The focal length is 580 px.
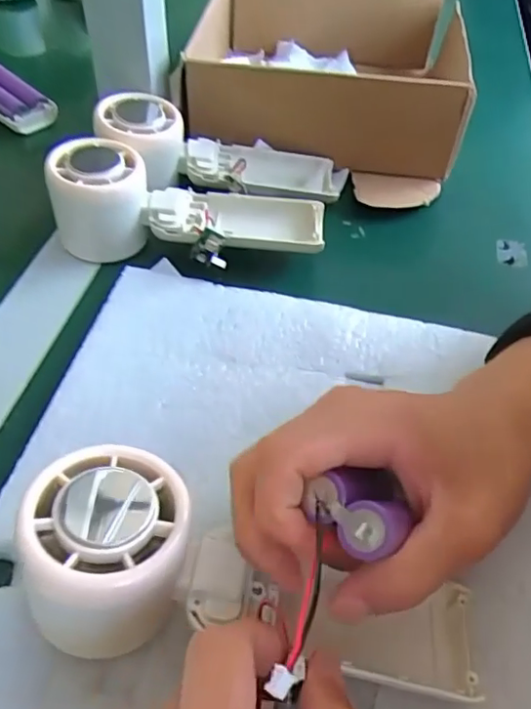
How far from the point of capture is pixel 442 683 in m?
0.20

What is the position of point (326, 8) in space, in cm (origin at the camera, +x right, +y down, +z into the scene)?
(5.8, -32.6, 55.2)

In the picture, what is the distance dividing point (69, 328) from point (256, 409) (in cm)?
12.1

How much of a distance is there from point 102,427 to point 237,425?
0.208 feet

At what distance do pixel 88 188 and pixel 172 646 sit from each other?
23.9 cm

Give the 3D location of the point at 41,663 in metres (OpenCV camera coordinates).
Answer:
(-0.080, 0.111, 0.207)

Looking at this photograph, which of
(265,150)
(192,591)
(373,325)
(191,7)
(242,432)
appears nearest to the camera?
(192,591)

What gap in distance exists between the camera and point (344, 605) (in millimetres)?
189

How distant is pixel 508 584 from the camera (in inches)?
9.31

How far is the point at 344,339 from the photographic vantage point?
0.32m

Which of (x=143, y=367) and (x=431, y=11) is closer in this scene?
(x=143, y=367)

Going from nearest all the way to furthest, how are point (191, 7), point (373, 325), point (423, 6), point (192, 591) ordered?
1. point (192, 591)
2. point (373, 325)
3. point (423, 6)
4. point (191, 7)

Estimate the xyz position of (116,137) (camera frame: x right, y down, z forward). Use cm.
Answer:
(-9.2, -13.4, 36.2)

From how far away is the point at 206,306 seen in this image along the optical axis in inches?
13.07

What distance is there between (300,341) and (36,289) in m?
0.16

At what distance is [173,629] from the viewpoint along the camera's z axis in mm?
219

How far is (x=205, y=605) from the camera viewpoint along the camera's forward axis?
0.643 ft

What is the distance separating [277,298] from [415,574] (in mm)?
185

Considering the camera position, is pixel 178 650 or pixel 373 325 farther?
pixel 373 325

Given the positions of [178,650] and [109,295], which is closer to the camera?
[178,650]

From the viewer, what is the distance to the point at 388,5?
546 millimetres

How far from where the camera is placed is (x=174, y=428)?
0.28 m

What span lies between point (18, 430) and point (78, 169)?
6.01 inches
